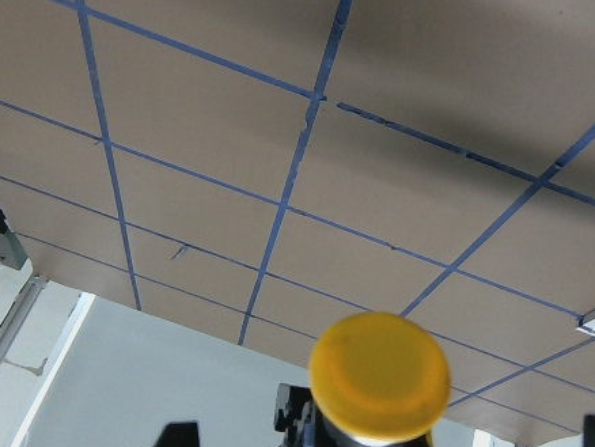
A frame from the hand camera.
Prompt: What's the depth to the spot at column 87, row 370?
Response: 86.7 in

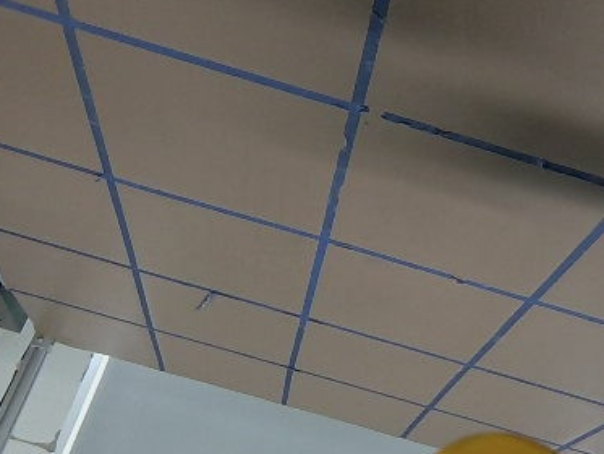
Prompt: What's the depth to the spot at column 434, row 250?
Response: 30.5 in

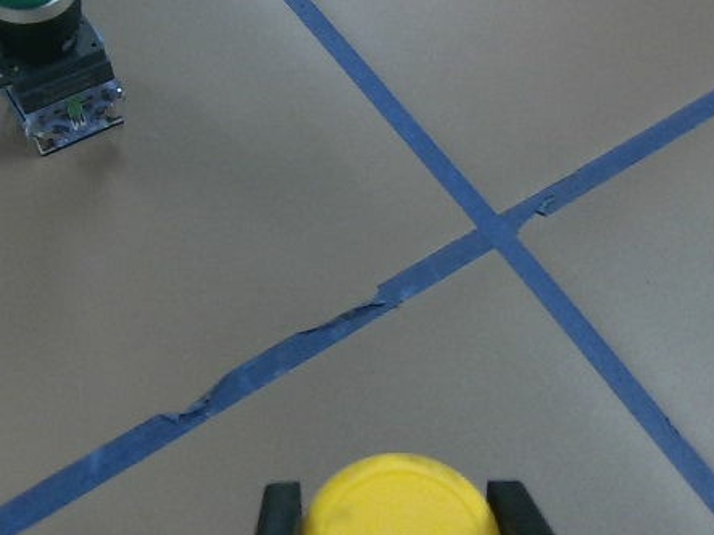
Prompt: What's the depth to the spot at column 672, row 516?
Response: 9.5 in

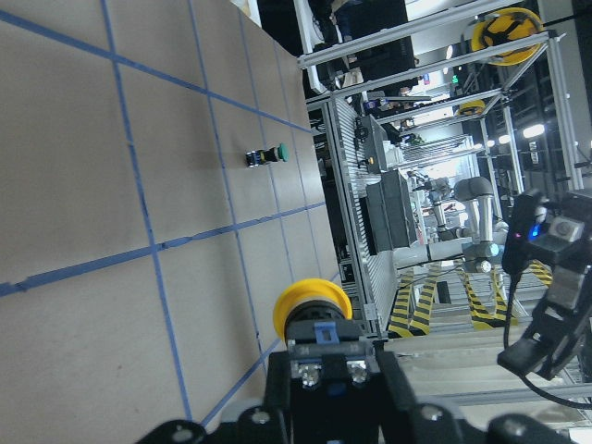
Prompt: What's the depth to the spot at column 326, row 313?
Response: 7.3 in

